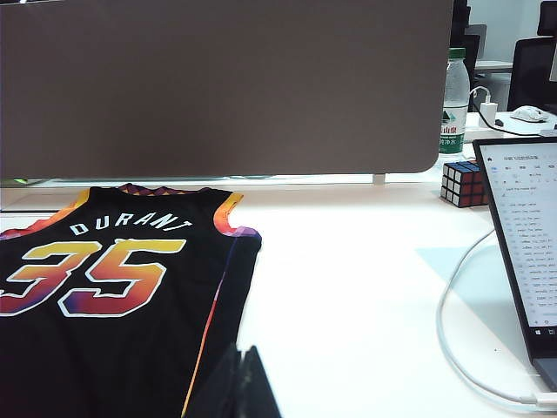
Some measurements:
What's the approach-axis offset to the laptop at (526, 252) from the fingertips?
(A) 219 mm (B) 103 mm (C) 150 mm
A
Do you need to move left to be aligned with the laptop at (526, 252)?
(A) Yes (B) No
B
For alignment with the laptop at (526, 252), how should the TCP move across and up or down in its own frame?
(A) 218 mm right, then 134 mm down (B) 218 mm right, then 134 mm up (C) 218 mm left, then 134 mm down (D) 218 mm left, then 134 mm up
A
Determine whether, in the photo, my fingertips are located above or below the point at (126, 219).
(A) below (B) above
A
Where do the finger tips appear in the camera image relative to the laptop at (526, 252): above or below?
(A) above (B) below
B
